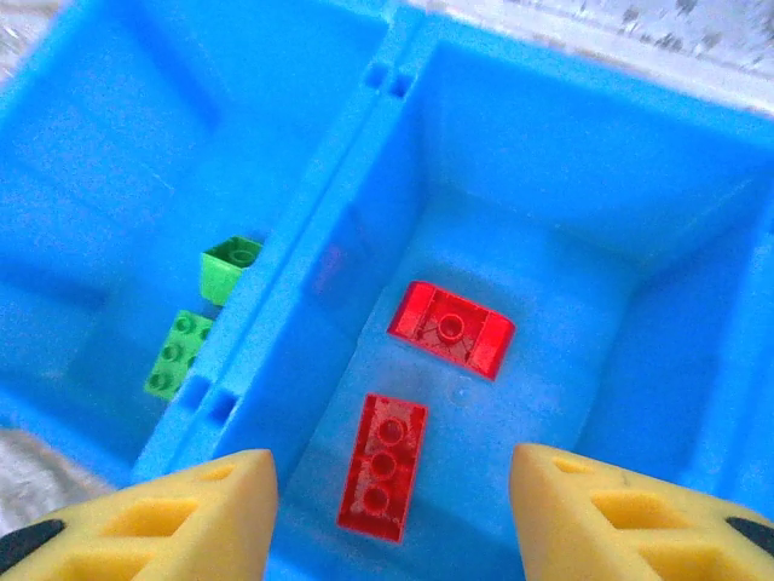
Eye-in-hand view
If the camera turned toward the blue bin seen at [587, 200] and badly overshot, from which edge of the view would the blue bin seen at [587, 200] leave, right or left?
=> left
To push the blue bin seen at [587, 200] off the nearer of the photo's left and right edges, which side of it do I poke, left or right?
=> left
